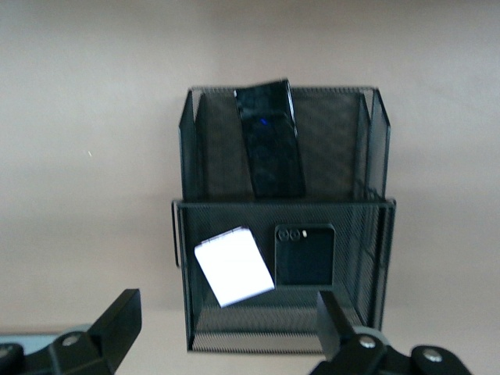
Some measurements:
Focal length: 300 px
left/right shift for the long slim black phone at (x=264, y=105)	right: 0.029 meters
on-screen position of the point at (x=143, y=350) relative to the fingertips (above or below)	below
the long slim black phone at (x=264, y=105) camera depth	0.382 meters
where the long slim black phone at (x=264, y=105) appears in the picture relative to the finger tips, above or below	above
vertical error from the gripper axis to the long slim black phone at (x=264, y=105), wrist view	up: 0.139 meters
